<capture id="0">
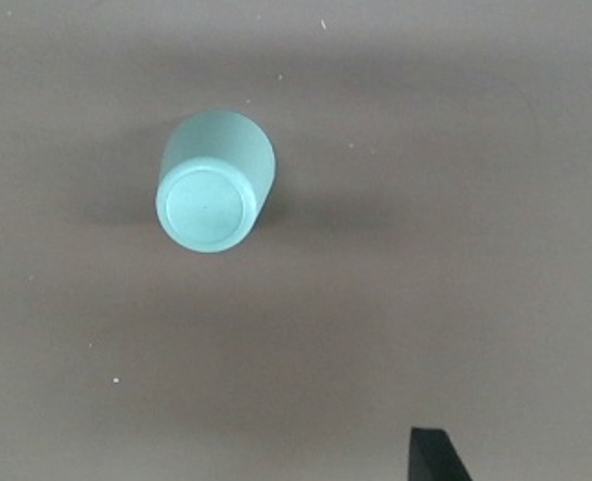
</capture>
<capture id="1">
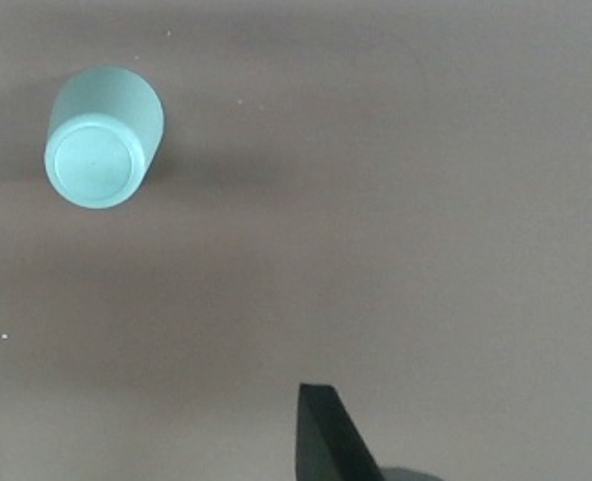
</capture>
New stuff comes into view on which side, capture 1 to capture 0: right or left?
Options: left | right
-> left
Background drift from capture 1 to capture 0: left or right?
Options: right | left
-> right
